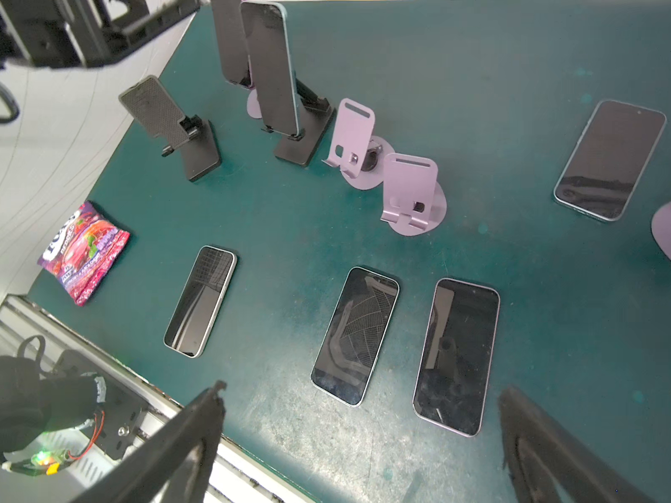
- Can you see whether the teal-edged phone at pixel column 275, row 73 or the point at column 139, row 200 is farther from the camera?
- The point at column 139, row 200 is farther.
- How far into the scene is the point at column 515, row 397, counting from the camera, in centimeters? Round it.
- 8 centimeters or so.
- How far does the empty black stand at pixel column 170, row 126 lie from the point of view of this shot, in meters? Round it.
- Its depth is about 0.49 meters.
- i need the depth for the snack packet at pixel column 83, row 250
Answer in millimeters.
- That's 531 millimeters.
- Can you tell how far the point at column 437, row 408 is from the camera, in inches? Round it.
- It's 12 inches away.
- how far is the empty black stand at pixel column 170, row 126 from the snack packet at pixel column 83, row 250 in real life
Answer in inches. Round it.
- Best guess: 10 inches.
